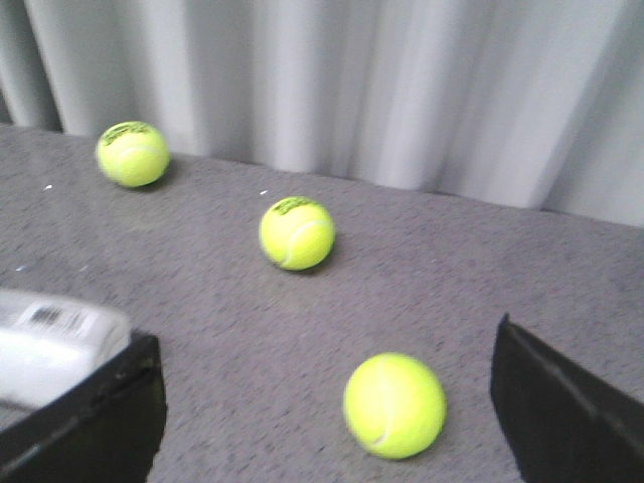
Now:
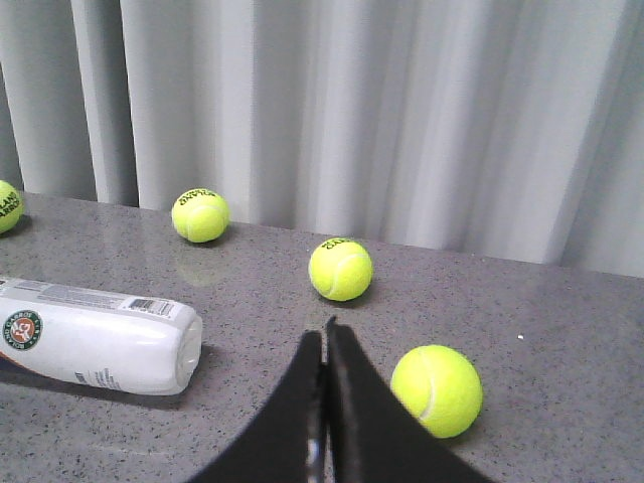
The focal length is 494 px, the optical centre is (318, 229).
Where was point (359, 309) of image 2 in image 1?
[319, 276]
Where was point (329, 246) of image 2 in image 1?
[283, 209]
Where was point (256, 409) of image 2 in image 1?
[195, 416]
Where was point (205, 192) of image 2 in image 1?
[137, 128]
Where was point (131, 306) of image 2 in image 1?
[32, 320]
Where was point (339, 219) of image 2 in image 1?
[301, 154]
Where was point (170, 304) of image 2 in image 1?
[82, 314]
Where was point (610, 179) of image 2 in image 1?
[614, 115]
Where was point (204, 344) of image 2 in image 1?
[138, 331]
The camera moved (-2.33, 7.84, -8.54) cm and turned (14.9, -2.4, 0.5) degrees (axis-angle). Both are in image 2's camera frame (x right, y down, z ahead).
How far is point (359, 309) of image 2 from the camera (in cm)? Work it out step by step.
Same point in image 1: (319, 276)
Lens distortion: small
Corrected for the turn = (319, 276) rotated by (-14.9, 2.4, -0.5) degrees = (342, 412)
Shift in y = 412 - 309 = 103 px
Pixels from centre = 412 - 229 = 183 px
Depth = (focal length * move down - pixels from centre * move ahead) / shift = (494 * 7.84 - 183 * (-8.54)) / 103 = (3872.96 - (-1562.82)) / 103 = 5435.78 / 103 = 52.8 cm
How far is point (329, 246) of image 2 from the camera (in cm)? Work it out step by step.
Same point in image 1: (283, 209)
Lens distortion: small
Corrected for the turn = (283, 209) rotated by (-14.9, 2.4, -0.5) degrees = (304, 339)
Shift in y = 339 - 246 = 93 px
Pixels from centre = 339 - 229 = 110 px
Depth = (focal length * move down - pixels from centre * move ahead) / shift = (494 * 7.84 - 110 * (-8.54)) / 93 = (3872.96 - (-939.4)) / 93 = 4812.36 / 93 = 51.7 cm
